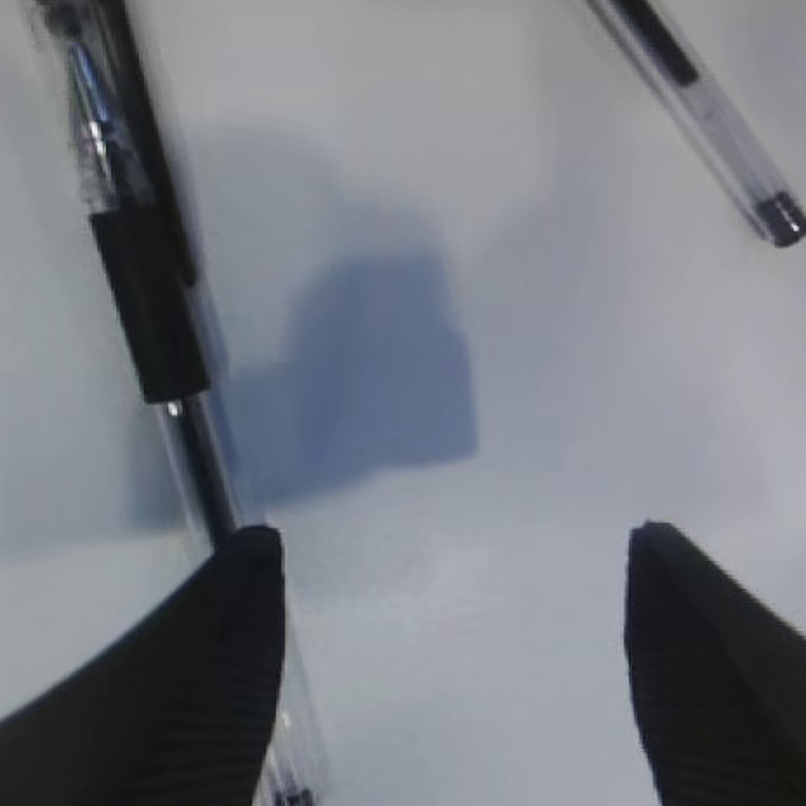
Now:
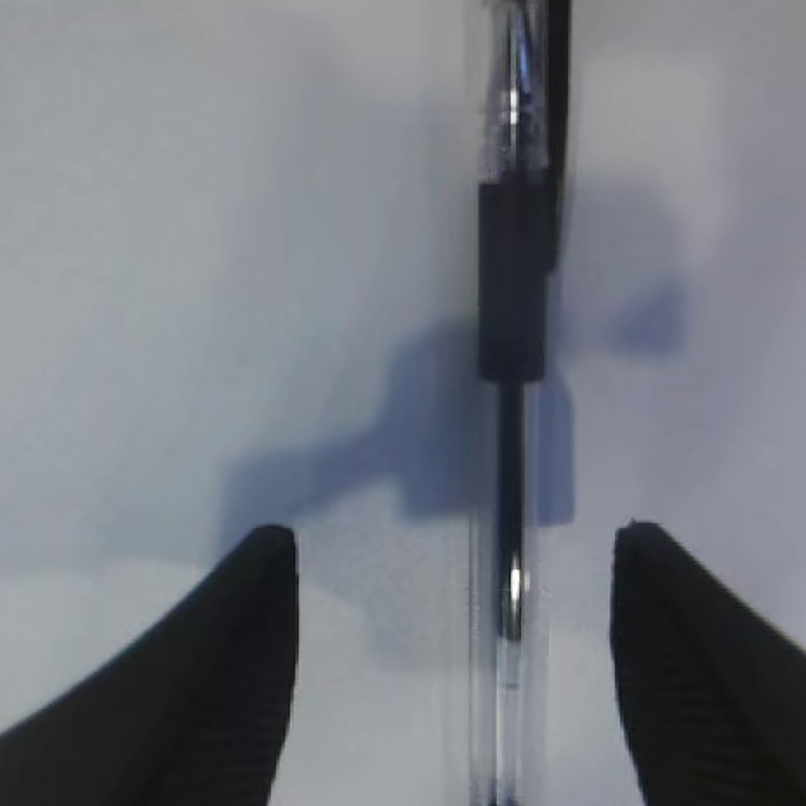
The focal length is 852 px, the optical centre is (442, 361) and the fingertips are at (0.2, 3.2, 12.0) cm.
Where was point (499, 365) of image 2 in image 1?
[159, 386]
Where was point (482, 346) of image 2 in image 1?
[139, 372]
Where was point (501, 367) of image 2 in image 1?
[162, 387]
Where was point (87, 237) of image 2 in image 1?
out of view
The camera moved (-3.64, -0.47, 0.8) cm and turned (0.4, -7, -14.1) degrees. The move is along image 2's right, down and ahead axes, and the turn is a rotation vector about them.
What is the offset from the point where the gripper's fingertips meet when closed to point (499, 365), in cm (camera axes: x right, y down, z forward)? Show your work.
Same point in image 1: (159, 386)
Lens distortion: small
Corrected for the turn = (159, 386) rotated by (-0.4, 7, 14.1) degrees = (271, 336)
Shift in x = 271 - 499 = -228 px
Pixels from centre = 271 - 442 = -171 px
Depth = (focal length · move right - pixels from centre · move ahead) / shift = (852 · (-3.64) - (-171) · 0.8) / (-228) = (-3101.28 - (-136.8)) / (-228) = -2964.48 / (-228) = 13.0 cm
Right of the camera = (x - centre x) · depth / focal length = (499 - 442) · 13.0 / 852 = 0.9 cm
Down from the camera = (y - centre y) · depth / focal length = (365 - 361) · 13.0 / 852 = 0.1 cm
From the fingertips = (right, down, depth) - fingertips = (0.9, 0.1, 13.0) - (0.2, 3.2, 12.0) = (0.7, -3.1, 1.0) cm
Between the fingers? no
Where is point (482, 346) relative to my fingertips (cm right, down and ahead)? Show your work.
Same point in image 1: (139, 372)
Lens distortion: small
Corrected for the turn = (139, 372) rotated by (-0.4, 7, 14.1) degrees = (256, 318)
Shift in x = 256 - 482 = -226 px
Pixels from centre = 256 - 442 = -186 px
Depth = (focal length · move right - pixels from centre · move ahead) / shift = (852 · (-3.64) - (-186) · 0.8) / (-226) = (-3101.28 - (-148.8)) / (-226) = -2952.48 / (-226) = 13.1 cm
Right of the camera = (x - centre x) · depth / focal length = (482 - 442) · 13.1 / 852 = 0.6 cm
Down from the camera = (y - centre y) · depth / focal length = (346 - 361) · 13.1 / 852 = -0.2 cm
From the fingertips = (right, down, depth) - fingertips = (0.6, -0.2, 13.1) - (0.2, 3.2, 12.0) = (0.4, -3.4, 1.1) cm
Between the fingers? no
